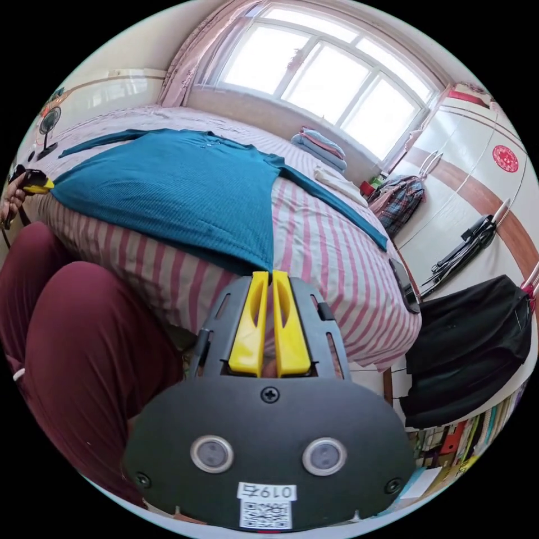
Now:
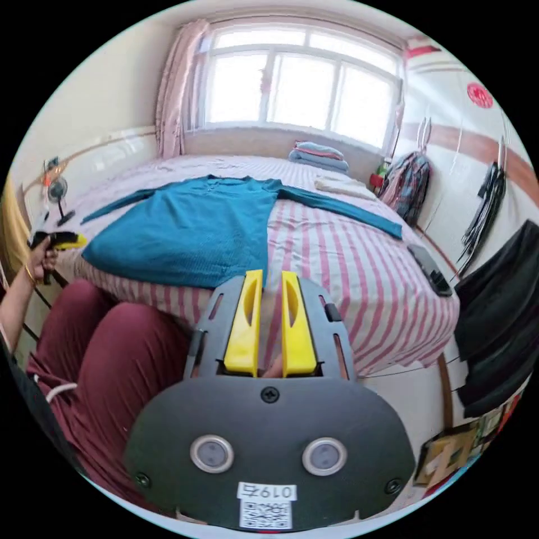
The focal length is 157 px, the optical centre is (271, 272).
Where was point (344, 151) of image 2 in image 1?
[346, 152]
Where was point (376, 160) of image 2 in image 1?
[373, 170]
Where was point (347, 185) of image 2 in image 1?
[344, 184]
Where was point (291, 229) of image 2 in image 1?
[292, 211]
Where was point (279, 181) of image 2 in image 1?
[282, 159]
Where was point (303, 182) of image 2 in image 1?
[303, 168]
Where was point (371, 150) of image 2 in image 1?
[372, 160]
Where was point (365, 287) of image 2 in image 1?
[356, 287]
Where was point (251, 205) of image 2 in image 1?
[251, 173]
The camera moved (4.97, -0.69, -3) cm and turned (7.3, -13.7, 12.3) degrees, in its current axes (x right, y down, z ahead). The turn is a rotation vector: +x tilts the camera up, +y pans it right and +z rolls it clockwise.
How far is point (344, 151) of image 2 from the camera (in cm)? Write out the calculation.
Match in image 1: (346, 152)
Lens distortion: too large to triangulate
Depth by eye ~ 137.8 cm
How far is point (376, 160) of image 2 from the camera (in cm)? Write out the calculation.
Match in image 1: (373, 170)
Lens distortion: too large to triangulate
Depth by eye ~ 135.5 cm
